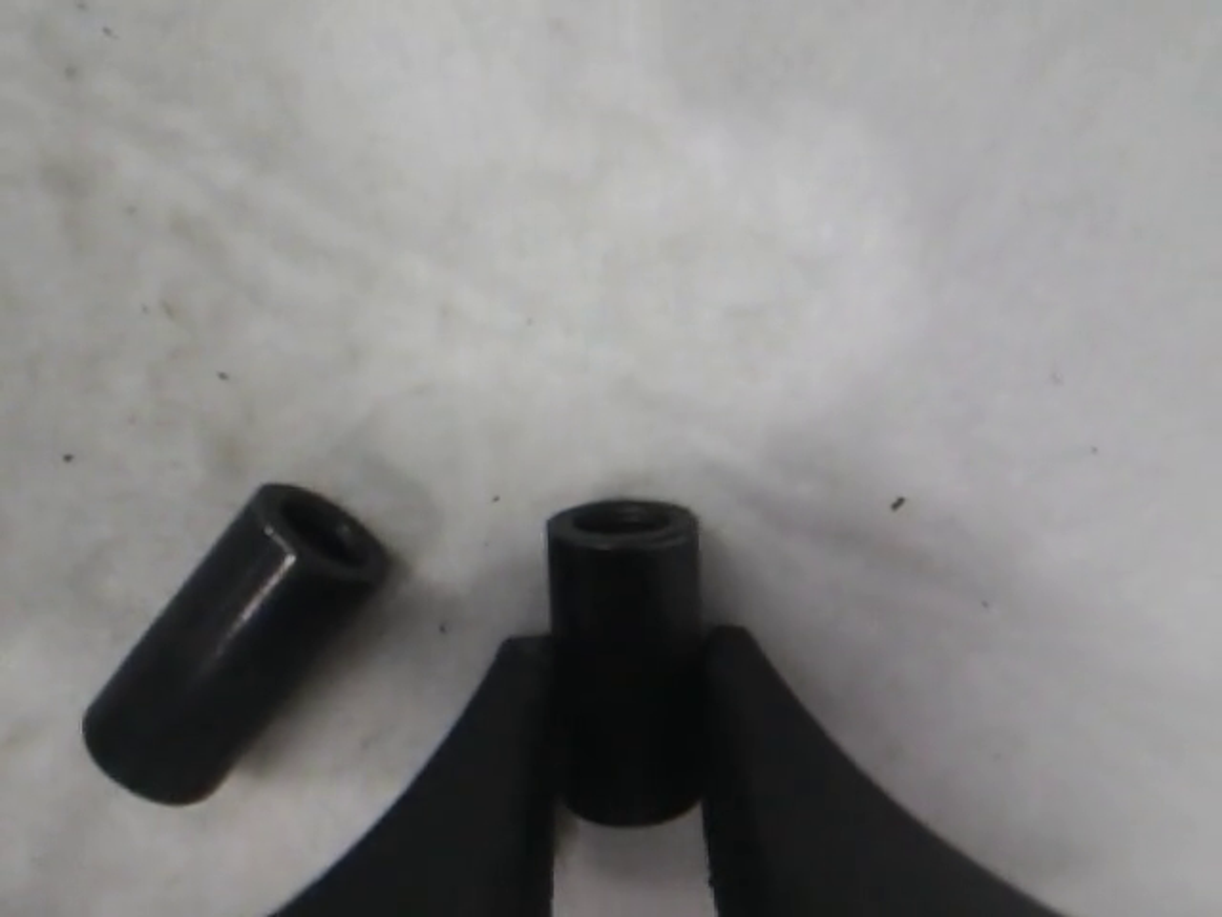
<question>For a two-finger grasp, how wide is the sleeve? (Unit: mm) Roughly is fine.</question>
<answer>16</answer>
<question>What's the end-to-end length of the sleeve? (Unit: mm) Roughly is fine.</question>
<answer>38</answer>
